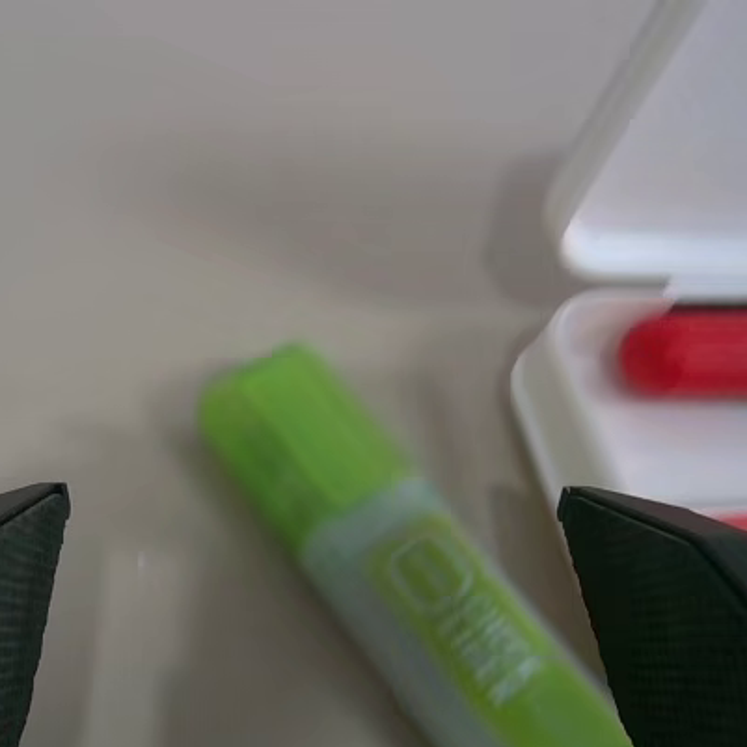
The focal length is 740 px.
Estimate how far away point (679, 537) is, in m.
0.076
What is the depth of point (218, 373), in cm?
14.4
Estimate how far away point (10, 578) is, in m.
0.081
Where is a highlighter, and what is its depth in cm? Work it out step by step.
Location: (423, 597)
Opposite edges: (393, 689), (519, 594)
Size in the image = √((519 − 393)² + (689 − 594)²) = 158 px
Real size ≈ 2.5 cm
Distance from the camera = focal length × real size / size in the image = 740 × 2.5 / 158 = 11.7 cm
